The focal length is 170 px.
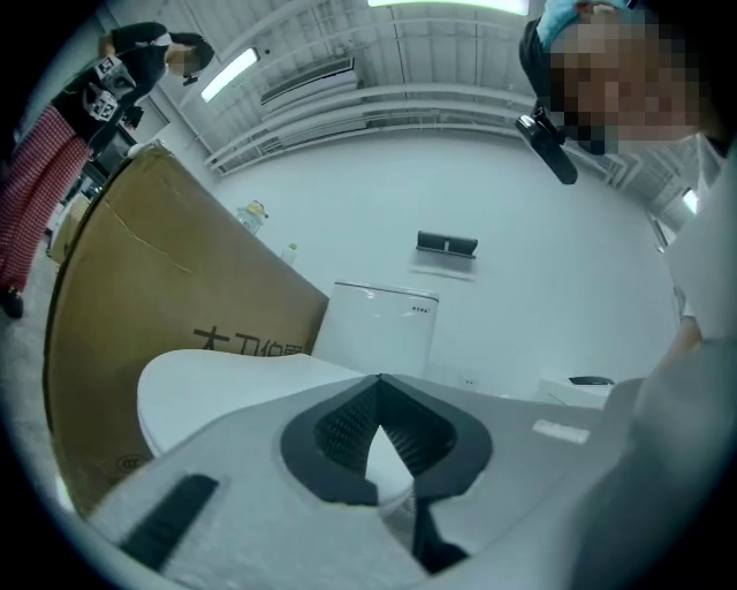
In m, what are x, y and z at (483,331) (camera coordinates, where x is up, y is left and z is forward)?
(-0.174, -0.473, 0.674)

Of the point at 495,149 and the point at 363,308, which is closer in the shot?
the point at 363,308

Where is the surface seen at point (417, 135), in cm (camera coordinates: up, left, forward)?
(163.4, -45.2, 142.7)

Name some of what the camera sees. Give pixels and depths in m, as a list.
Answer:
- toilet (375,328): 0.514 m

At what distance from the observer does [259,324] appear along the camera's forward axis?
0.36 metres

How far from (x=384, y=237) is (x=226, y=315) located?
840 millimetres

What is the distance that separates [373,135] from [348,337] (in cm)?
218.9

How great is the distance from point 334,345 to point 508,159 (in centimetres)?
194.3

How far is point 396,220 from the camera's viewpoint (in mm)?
991

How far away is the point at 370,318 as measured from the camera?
53.0cm

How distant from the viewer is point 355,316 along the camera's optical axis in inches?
21.39

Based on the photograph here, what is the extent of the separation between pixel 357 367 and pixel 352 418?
43.5 cm

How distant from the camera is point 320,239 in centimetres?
106.0

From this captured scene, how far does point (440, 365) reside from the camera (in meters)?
0.66

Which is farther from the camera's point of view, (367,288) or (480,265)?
(480,265)

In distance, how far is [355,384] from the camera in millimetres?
96

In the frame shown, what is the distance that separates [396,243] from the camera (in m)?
0.93
